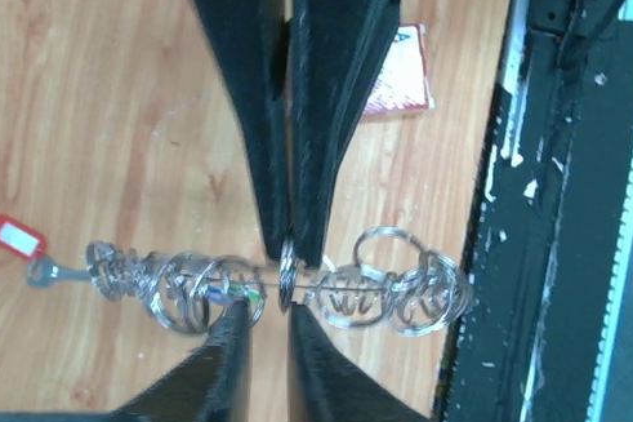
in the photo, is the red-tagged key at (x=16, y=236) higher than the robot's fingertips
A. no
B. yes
B
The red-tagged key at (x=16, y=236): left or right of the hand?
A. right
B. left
B
